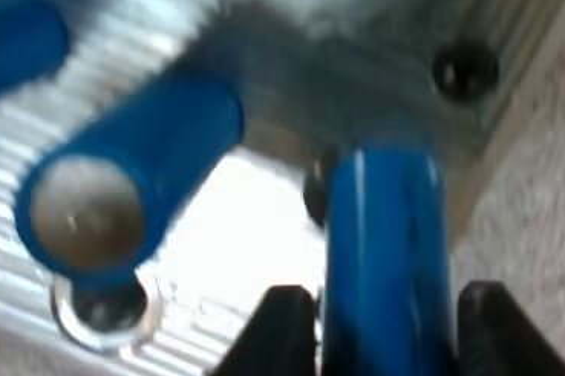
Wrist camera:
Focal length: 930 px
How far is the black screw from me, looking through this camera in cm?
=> 14.7
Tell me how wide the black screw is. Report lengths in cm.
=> 1.0
